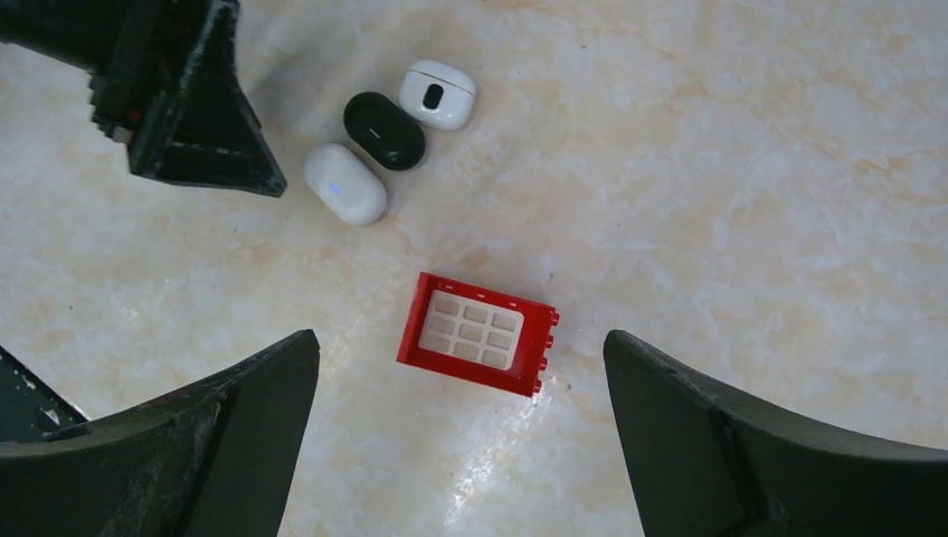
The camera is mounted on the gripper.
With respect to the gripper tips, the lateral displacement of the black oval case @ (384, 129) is 6.0 centimeters to the left.
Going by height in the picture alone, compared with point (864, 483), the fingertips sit higher.
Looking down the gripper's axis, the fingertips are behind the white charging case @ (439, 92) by 24.3 centimeters.
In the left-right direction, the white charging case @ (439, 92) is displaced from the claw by 2.0 centimeters to the left.
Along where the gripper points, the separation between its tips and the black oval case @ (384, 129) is 22.1 centimeters.
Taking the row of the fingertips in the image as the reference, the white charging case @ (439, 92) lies above it.
